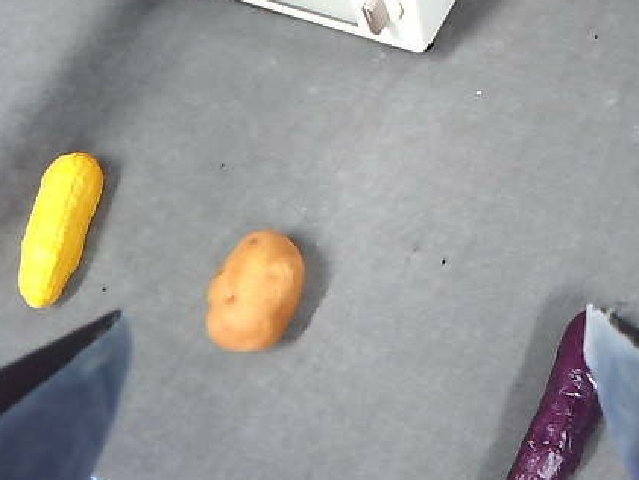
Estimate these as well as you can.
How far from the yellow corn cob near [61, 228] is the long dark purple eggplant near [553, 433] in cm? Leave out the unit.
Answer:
40.3
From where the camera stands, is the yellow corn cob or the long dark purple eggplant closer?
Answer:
long dark purple eggplant
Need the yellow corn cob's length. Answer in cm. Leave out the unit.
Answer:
13.5
